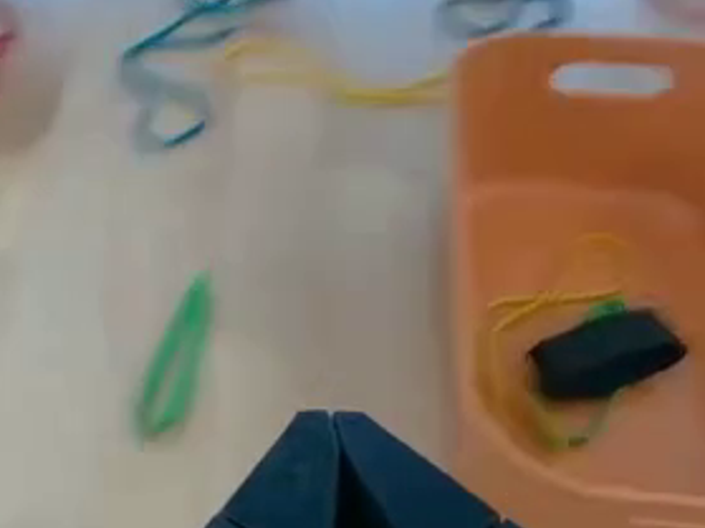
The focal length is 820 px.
<question>Length of the small black block at x=615, y=349?</question>
<answer>5.3 cm</answer>
<question>What's the actual width across the small black block at x=615, y=349?</question>
<answer>2.8 cm</answer>
<question>What's the camera depth reading for the small black block at x=615, y=349?</question>
<answer>30.5 cm</answer>
